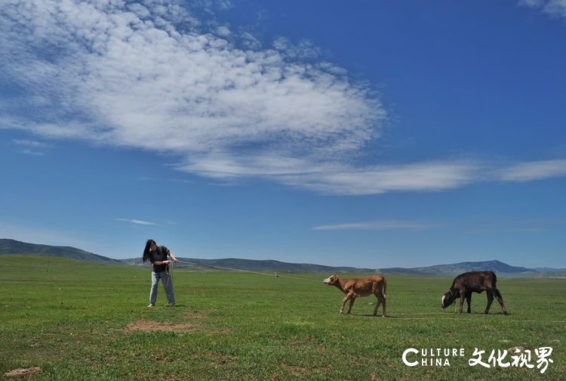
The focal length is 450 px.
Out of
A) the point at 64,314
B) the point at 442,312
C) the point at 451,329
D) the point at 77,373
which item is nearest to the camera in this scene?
the point at 77,373

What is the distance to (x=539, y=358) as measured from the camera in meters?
11.6

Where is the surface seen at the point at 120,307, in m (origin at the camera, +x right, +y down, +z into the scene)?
(-7.72, 5.53, 21.16)

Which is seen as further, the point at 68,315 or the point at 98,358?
the point at 68,315

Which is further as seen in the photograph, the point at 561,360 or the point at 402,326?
the point at 402,326

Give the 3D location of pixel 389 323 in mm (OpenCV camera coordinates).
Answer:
(4000, 4990, 16703)

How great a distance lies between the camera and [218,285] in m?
55.9

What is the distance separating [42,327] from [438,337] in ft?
42.5

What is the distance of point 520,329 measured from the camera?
15953 mm

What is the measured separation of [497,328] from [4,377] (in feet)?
49.8

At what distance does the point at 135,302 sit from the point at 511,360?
19.0 m

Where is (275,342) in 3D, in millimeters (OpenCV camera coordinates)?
(-227, 4361, 12789)

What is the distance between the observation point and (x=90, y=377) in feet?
31.8

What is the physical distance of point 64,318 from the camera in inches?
663

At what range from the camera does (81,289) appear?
3762 cm

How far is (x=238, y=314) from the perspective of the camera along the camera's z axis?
18.7 m

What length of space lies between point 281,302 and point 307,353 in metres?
16.4

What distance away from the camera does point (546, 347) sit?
1275cm

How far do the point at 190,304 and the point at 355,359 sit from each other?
14.2 metres

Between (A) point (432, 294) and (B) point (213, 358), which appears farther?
(A) point (432, 294)

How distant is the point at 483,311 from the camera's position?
24469 millimetres

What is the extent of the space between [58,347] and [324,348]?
7.34m

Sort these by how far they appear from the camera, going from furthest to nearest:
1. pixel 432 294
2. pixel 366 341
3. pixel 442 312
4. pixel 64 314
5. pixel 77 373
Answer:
pixel 432 294 → pixel 442 312 → pixel 64 314 → pixel 366 341 → pixel 77 373
